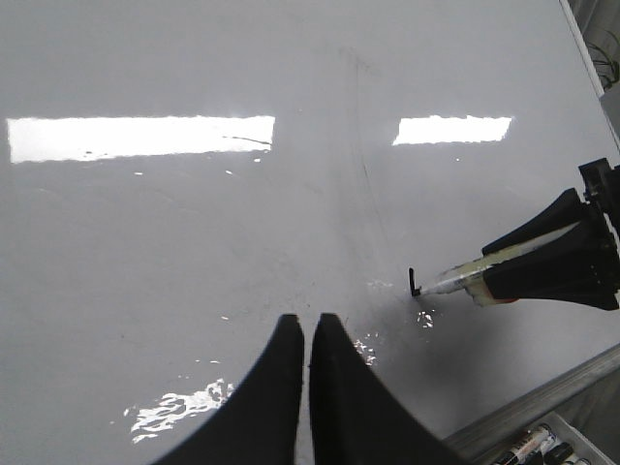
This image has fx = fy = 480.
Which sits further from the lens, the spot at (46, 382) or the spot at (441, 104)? The spot at (441, 104).
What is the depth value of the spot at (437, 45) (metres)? 0.447 m.
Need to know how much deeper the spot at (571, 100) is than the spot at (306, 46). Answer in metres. 0.207 m.
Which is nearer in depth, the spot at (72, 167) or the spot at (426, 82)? The spot at (72, 167).
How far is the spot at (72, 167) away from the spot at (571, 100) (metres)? 0.542 m.
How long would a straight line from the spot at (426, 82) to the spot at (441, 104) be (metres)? 0.023 m.
